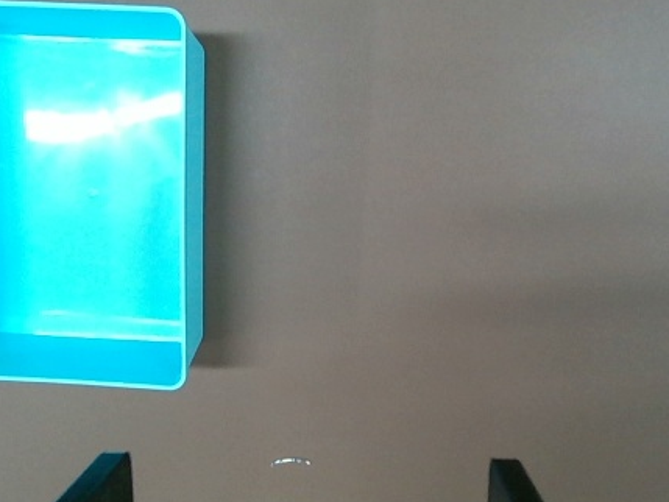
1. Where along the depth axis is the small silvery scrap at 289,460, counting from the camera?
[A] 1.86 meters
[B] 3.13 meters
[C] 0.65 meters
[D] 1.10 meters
[C] 0.65 meters
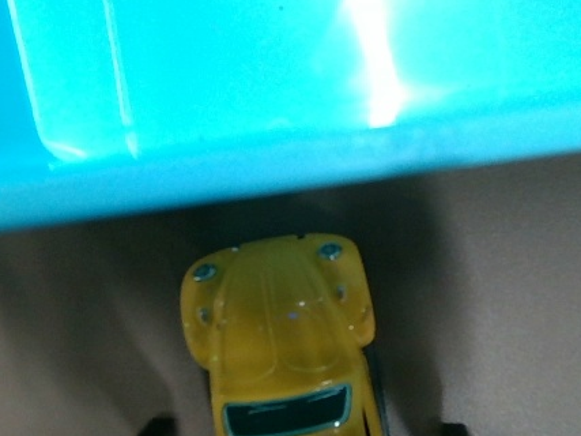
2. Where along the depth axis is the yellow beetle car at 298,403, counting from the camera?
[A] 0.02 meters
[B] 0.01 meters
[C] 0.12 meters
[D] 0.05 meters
[C] 0.12 meters
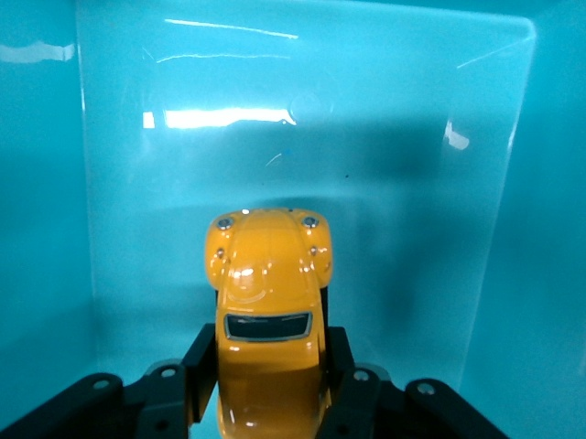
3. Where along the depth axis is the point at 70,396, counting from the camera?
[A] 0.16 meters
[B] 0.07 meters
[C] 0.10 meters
[C] 0.10 meters
